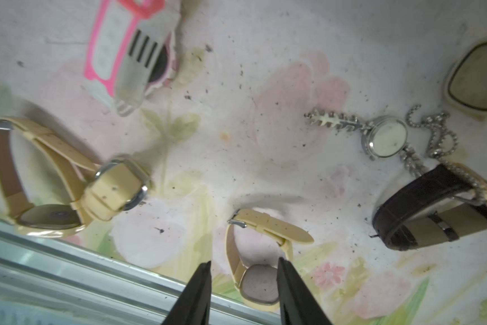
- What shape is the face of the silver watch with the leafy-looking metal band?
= It is round.
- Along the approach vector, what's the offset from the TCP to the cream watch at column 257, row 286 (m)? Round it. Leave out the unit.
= 0.03
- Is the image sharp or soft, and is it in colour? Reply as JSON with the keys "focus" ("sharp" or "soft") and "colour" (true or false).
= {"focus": "soft", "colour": true}
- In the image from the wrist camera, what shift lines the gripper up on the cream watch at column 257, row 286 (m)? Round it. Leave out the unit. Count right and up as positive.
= [0.01, -0.06]
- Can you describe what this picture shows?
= Several watches with different straps lie on a pale floral-patterned surface, with two dark gripper fingers reaching in from the bottom edge.
